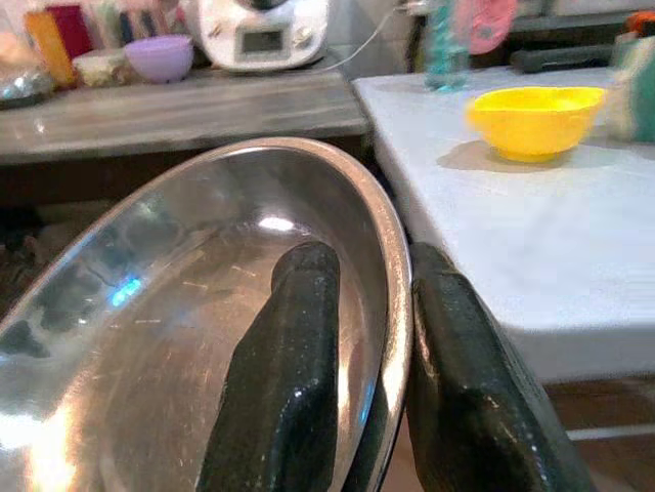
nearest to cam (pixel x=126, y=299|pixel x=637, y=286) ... Pixel x=126, y=299
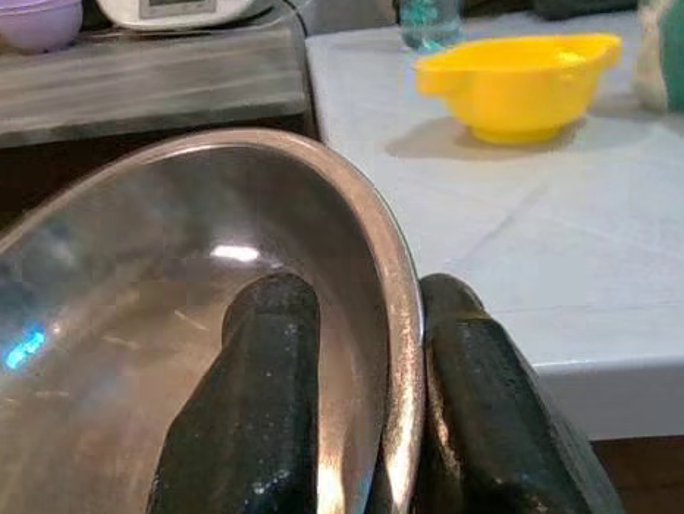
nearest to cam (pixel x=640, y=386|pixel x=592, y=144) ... Pixel x=640, y=386
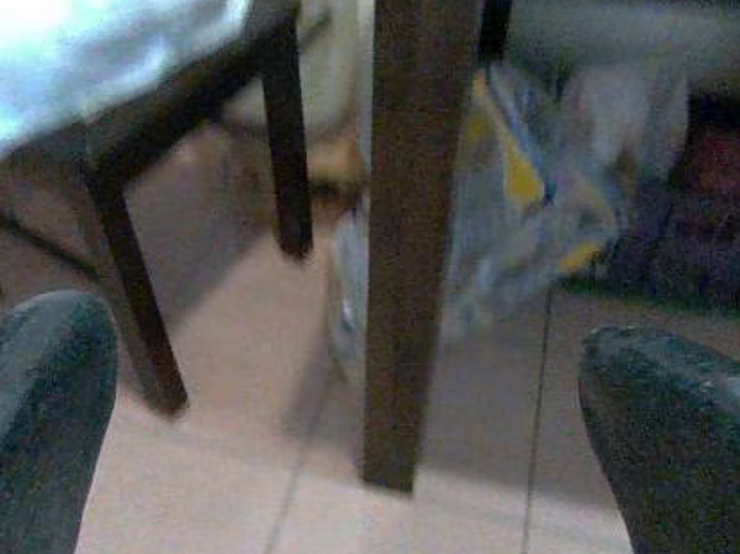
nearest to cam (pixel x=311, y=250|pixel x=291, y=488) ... Pixel x=291, y=488
